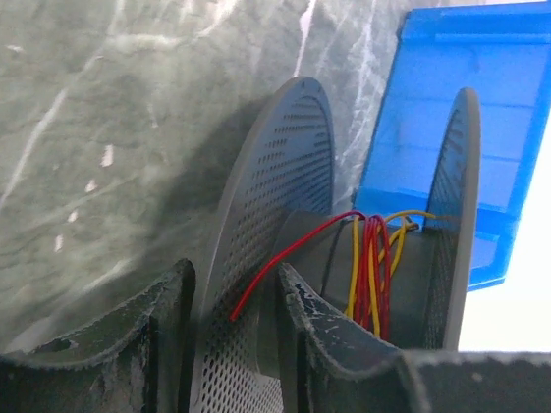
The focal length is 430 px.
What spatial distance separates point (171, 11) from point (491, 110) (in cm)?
23.8

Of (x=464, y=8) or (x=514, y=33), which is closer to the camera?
(x=514, y=33)

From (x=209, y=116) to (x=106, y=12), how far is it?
0.187 feet

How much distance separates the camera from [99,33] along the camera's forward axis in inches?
4.75

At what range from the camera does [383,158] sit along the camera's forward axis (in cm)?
31.9

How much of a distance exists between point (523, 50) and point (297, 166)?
0.671 feet

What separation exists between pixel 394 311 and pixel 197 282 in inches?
3.37

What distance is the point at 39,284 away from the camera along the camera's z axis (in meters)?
0.120

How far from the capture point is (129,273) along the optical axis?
0.149 m

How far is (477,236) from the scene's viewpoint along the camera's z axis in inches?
10.99

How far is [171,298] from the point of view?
10.6 cm

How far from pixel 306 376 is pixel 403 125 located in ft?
0.927

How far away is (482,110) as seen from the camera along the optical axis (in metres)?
0.299

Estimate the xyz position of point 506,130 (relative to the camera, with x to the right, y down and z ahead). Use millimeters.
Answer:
(151, -50, 287)

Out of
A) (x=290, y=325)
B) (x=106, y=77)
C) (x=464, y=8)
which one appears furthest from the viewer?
(x=464, y=8)

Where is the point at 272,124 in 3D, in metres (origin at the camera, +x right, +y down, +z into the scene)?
(-0.001, -0.031, 0.160)

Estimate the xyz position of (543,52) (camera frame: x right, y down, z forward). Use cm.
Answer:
(17.5, -10.1, 28.7)

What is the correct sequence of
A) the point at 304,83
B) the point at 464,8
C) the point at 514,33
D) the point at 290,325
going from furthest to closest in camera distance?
the point at 464,8 > the point at 514,33 > the point at 304,83 > the point at 290,325

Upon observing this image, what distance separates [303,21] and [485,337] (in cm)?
70.7

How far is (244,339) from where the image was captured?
16.7 centimetres

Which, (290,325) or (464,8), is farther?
(464,8)

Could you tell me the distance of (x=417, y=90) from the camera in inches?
12.86

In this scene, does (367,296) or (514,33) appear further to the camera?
(514,33)
